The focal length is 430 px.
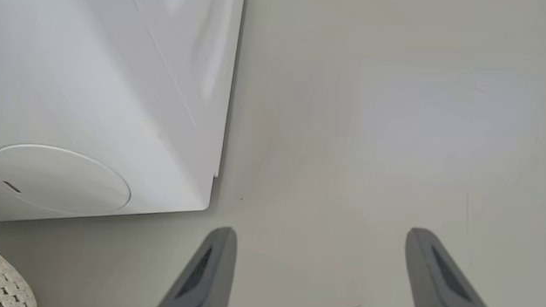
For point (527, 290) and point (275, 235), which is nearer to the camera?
point (527, 290)

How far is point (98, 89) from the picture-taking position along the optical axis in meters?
0.265

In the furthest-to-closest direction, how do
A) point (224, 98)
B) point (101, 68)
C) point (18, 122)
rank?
point (224, 98), point (18, 122), point (101, 68)

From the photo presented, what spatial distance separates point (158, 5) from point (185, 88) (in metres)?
0.068

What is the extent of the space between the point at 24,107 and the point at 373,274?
11.03 inches

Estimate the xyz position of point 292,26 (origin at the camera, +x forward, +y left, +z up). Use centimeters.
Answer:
(56.0, -2.4, 16.3)

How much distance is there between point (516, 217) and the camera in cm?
35.5

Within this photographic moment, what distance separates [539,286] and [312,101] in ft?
0.921

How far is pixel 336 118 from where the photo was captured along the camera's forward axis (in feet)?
1.500

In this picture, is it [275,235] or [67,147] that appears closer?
[67,147]

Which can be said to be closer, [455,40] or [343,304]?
[343,304]

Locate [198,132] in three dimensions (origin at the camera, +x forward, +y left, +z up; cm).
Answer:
(37.6, 6.4, 1.8)

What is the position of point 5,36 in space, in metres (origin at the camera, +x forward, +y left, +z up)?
(0.234, 0.139, 0.061)

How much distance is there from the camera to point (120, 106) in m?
0.276

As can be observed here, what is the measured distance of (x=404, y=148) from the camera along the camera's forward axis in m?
0.418

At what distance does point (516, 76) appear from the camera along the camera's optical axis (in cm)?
44.7

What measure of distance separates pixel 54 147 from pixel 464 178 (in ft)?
1.119

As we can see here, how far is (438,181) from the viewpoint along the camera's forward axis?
389mm

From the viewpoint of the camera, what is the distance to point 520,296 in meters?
0.317

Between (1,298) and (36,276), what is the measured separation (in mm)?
77

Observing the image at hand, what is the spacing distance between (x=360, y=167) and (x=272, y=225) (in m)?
0.102

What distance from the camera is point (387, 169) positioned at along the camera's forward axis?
40.8cm

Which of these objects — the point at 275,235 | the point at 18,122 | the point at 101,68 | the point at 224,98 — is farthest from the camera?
the point at 224,98
